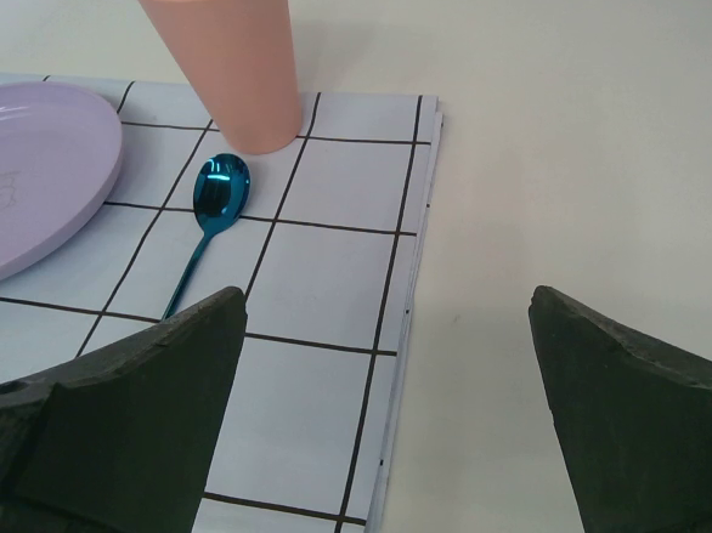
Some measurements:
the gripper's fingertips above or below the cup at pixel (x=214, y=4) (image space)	below
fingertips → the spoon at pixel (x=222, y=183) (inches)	7.8
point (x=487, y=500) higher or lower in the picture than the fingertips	lower
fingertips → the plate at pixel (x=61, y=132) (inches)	14.1
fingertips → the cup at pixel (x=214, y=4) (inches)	7.7
